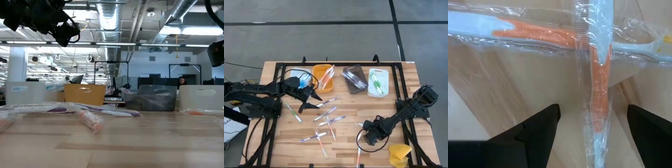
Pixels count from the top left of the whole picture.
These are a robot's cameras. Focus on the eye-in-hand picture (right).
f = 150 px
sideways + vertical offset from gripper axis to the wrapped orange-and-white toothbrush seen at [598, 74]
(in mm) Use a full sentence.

The alignment correction needed for the wrapped orange-and-white toothbrush seen at [598, 74] in the gripper frame is 0 millimetres right and 31 millimetres up.

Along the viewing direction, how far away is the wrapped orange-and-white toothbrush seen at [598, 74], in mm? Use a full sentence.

The wrapped orange-and-white toothbrush seen at [598, 74] has a depth from the camera of 85 millimetres.

